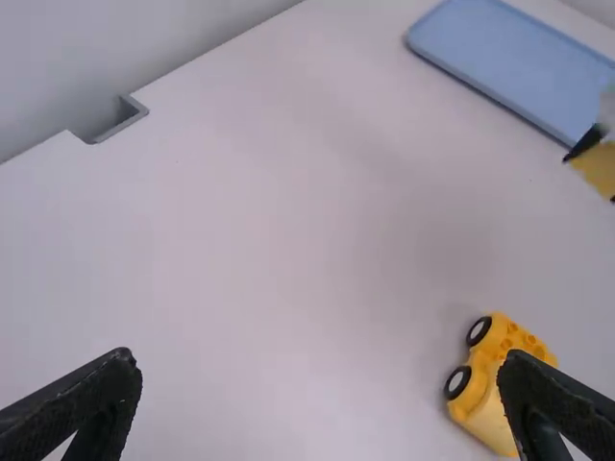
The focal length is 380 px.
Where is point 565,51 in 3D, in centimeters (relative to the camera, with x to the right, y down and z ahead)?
(41.2, -30.2, 61.3)

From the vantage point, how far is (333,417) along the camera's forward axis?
10.03 inches

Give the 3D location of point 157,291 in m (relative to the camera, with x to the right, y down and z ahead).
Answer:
(-0.115, 0.042, 0.272)

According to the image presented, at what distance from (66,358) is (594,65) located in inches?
31.61

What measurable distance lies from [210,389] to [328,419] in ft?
0.267

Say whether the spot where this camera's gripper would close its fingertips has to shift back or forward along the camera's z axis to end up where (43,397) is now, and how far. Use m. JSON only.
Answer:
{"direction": "back", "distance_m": 0.028}

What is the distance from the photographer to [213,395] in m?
0.245

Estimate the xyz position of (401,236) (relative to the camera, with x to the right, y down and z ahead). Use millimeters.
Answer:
(79, 2, 346)

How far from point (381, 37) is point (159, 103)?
1.046ft

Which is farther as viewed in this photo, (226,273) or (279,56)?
(279,56)

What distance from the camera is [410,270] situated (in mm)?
330

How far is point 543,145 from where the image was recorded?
470 millimetres

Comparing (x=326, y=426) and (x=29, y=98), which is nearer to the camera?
(x=326, y=426)

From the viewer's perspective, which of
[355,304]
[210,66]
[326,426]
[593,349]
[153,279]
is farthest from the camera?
[210,66]

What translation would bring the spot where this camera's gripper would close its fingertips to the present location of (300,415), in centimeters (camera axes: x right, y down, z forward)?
(-1.1, 8.7, 15.6)

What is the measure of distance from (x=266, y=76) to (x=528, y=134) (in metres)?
0.336

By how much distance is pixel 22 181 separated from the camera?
0.292 m

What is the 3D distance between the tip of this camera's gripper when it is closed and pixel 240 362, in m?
0.181

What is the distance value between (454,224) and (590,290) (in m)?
0.149

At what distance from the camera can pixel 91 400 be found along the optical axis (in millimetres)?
76

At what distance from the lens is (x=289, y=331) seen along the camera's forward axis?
279mm

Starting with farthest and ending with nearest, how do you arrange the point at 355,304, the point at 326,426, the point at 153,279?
the point at 355,304, the point at 153,279, the point at 326,426

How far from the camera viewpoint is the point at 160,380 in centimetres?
24.3

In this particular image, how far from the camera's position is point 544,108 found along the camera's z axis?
1.667ft

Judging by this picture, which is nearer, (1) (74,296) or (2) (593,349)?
(1) (74,296)

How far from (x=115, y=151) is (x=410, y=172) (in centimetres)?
28.3

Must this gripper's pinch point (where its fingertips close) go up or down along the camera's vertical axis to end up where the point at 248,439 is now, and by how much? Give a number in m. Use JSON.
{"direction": "down", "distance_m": 0.096}
